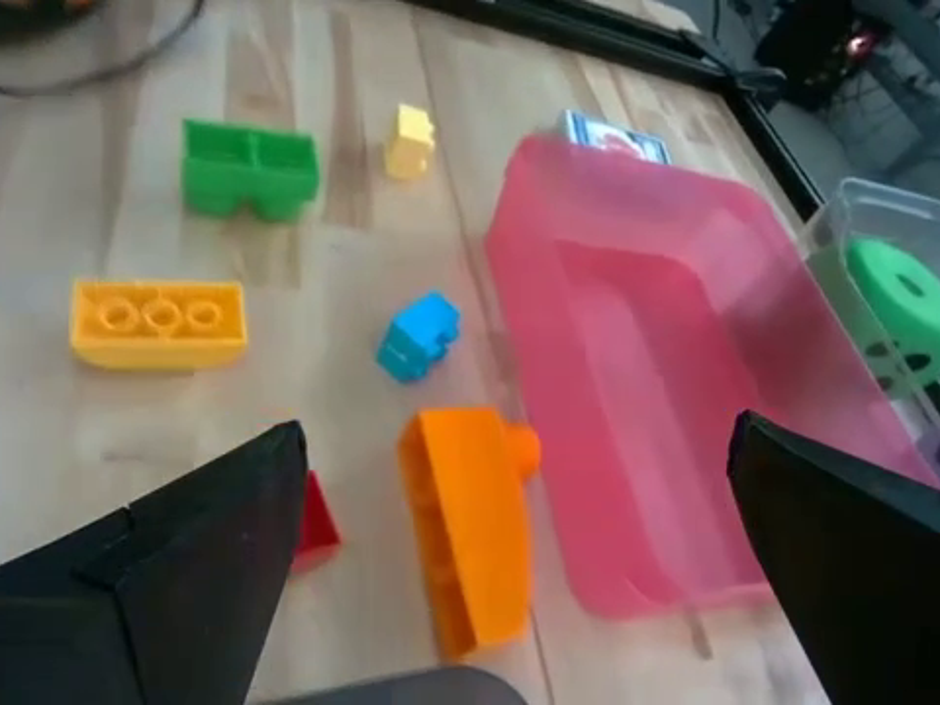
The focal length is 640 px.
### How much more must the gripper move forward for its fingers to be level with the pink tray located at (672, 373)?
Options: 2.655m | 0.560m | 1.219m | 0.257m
0.257m

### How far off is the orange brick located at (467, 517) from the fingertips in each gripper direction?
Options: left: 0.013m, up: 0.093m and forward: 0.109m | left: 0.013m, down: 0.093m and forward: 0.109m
left: 0.013m, down: 0.093m and forward: 0.109m

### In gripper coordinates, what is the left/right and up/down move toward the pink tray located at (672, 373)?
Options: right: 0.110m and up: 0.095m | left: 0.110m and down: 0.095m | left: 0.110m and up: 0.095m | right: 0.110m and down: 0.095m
right: 0.110m and down: 0.095m

